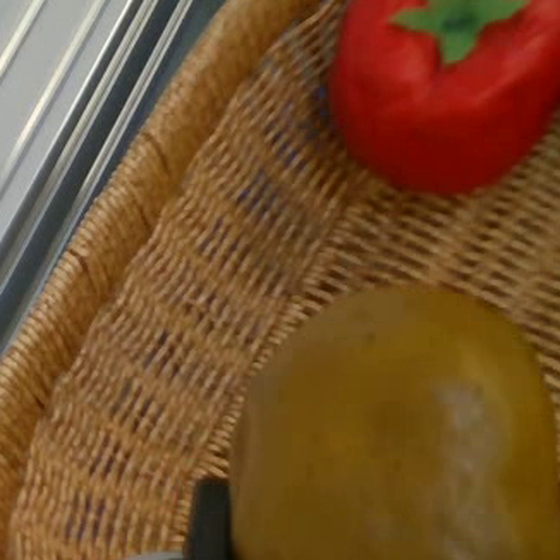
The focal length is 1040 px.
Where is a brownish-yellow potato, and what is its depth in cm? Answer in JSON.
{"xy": [401, 536], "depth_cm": 13.9}
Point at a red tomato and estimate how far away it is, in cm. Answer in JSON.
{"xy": [432, 124], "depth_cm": 31.0}
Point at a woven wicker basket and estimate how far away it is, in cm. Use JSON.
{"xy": [237, 219], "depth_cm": 35.7}
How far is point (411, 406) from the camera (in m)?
0.14
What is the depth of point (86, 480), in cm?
33.0
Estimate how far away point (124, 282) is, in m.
0.33
